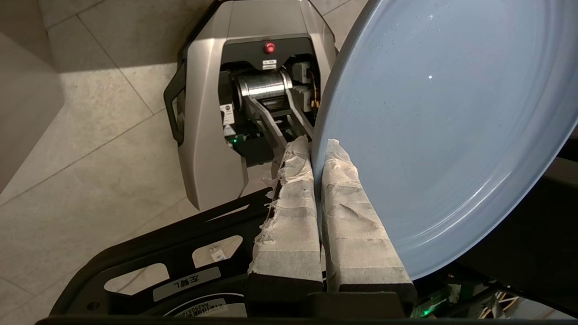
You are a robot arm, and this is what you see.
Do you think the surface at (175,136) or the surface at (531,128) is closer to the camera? The surface at (531,128) is the nearer one.
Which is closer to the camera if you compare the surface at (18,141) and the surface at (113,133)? The surface at (18,141).
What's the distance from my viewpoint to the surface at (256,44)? 30.3 in.
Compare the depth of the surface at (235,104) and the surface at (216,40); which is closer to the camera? The surface at (216,40) is nearer.
